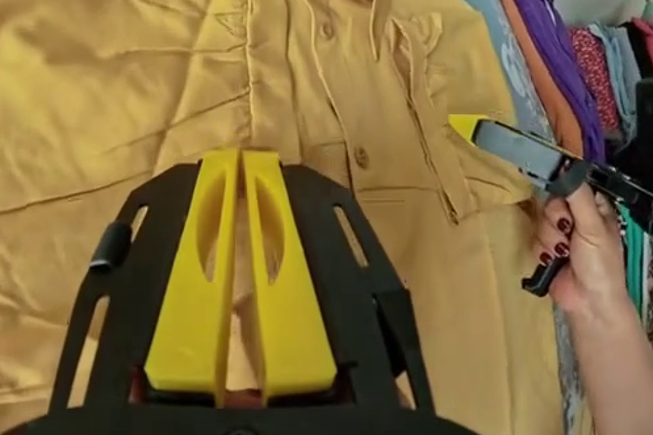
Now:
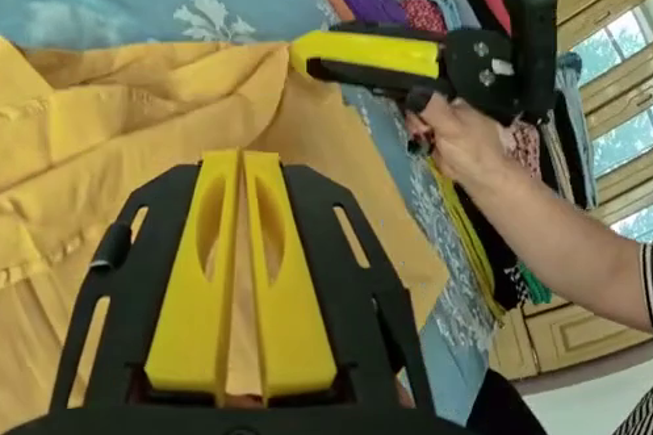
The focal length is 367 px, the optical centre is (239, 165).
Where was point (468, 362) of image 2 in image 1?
[557, 422]
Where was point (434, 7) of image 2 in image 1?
[598, 44]
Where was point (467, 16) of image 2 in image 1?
[628, 61]
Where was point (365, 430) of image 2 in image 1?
on the gripper
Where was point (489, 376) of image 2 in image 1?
out of view
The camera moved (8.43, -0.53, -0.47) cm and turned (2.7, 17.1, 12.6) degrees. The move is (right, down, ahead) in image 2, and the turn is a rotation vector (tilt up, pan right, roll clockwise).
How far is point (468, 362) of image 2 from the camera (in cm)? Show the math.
In image 1: (557, 422)
Lens distortion: too large to triangulate
Estimated depth: about 52.7 cm
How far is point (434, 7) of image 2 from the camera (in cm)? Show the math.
In image 1: (598, 44)
Lens distortion: too large to triangulate
Estimated depth: about 115.0 cm
